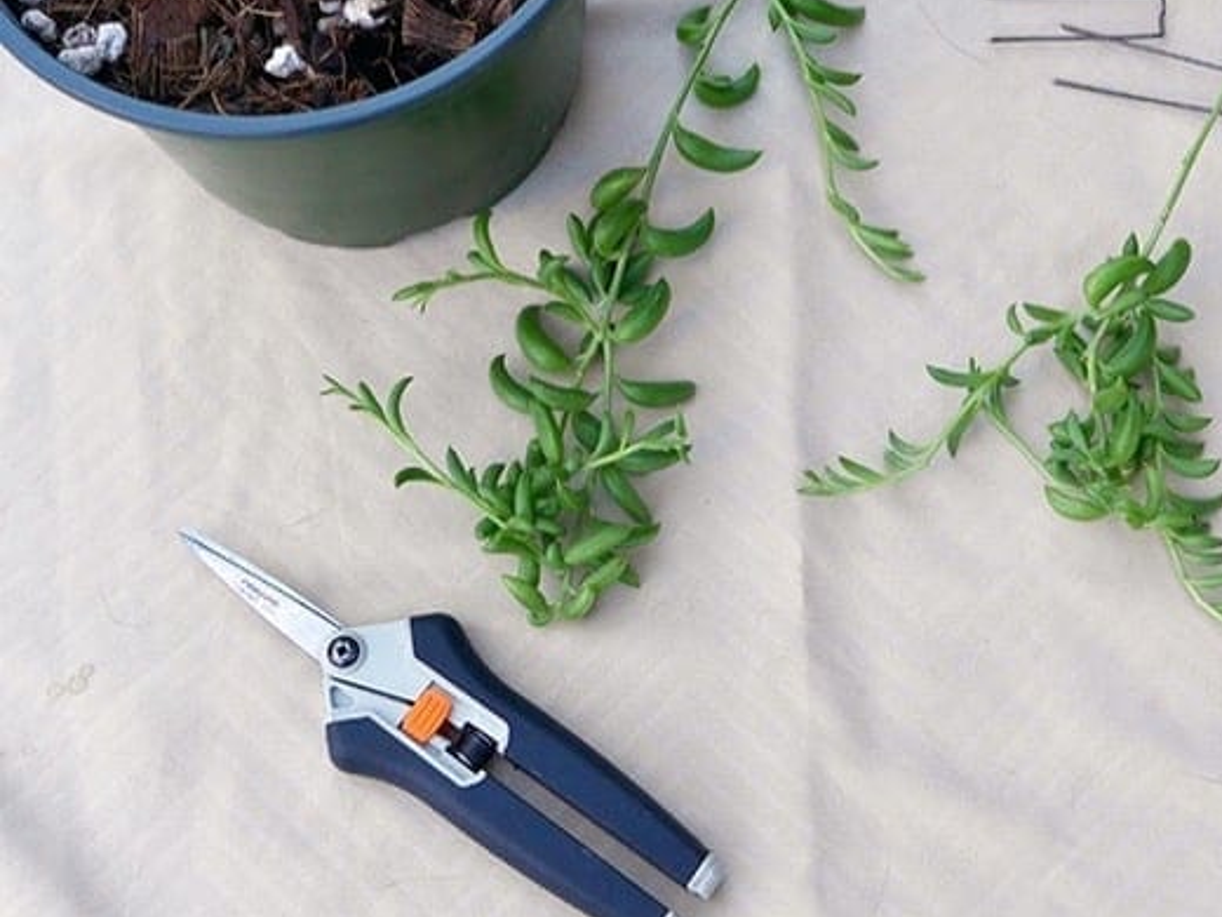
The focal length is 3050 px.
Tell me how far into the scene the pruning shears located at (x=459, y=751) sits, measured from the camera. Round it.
77 centimeters.
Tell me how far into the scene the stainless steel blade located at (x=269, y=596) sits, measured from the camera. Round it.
The depth is 79 centimeters.
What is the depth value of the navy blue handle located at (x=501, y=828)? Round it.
Approximately 76 centimeters.
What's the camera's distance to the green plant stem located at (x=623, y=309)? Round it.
81 centimeters, roughly.
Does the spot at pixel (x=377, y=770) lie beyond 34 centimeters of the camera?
yes
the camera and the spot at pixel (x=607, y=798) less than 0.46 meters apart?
no
